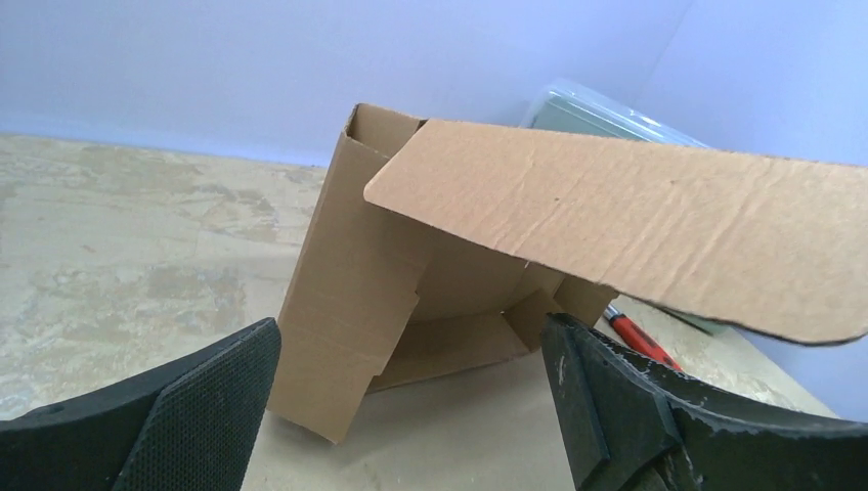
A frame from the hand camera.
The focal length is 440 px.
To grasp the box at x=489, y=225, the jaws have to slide right.
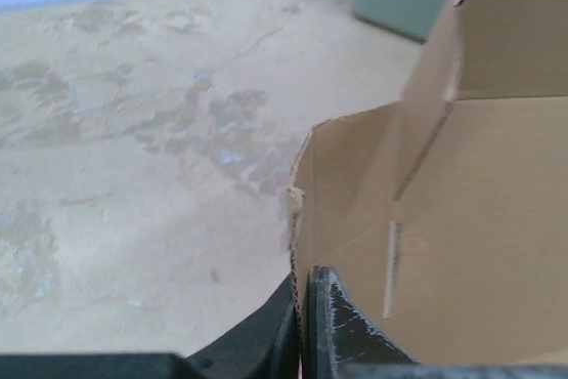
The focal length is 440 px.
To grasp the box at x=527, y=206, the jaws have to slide right.
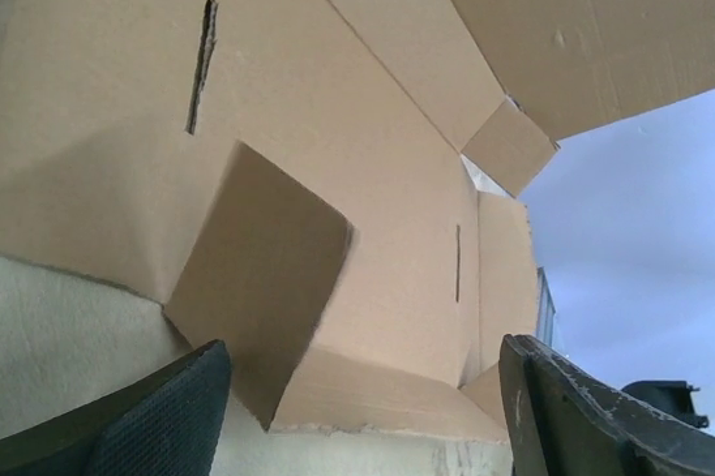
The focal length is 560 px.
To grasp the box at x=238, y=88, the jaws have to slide left.
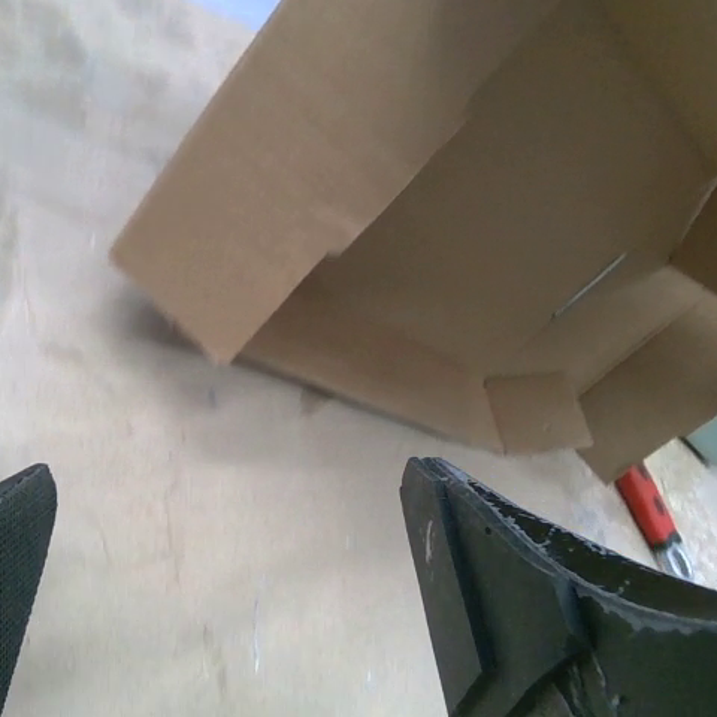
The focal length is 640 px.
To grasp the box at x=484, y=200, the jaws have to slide right.
